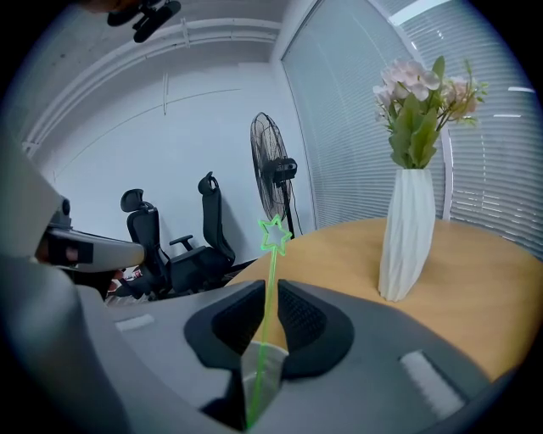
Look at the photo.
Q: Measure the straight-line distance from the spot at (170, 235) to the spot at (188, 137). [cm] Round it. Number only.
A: 108
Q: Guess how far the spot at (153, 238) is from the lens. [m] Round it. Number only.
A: 1.00
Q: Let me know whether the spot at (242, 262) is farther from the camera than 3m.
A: nope
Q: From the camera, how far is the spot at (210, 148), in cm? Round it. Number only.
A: 117
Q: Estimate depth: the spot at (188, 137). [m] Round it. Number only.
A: 1.08
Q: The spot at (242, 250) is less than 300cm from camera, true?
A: yep
